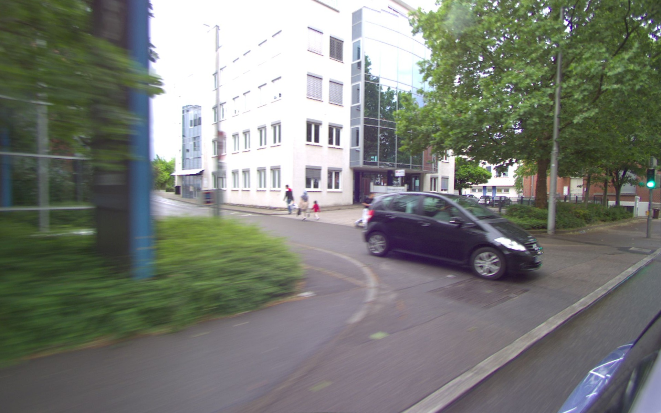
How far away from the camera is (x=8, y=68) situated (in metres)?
2.81

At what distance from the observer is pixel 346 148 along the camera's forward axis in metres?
27.1

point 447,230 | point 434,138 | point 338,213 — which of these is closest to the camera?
point 447,230

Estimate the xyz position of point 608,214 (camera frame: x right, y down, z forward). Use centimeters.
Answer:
(1977, 80, 2395)

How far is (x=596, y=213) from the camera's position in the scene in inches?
878

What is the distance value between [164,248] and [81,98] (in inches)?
97.4

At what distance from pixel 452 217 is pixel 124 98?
581 cm

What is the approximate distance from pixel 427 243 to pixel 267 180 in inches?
807

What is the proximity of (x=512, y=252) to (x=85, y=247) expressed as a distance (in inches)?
286

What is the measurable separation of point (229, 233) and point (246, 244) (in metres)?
0.94

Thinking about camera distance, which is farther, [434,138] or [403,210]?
[434,138]

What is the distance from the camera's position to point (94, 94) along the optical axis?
3.10 metres

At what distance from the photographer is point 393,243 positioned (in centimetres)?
782

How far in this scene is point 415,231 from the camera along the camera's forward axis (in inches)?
295

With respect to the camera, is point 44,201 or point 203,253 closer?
point 203,253

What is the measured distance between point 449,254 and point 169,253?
5234mm

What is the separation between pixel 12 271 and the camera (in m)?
3.28

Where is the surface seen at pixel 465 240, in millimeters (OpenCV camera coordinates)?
(2737, 712, 6705)

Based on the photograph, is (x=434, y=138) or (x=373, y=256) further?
(x=434, y=138)

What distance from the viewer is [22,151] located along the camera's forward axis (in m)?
8.41

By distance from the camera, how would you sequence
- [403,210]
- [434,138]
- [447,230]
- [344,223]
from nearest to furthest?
1. [447,230]
2. [403,210]
3. [344,223]
4. [434,138]

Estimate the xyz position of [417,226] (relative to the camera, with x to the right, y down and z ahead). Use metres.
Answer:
(1.99, 0.50, 7.47)

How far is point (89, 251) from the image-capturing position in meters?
4.67
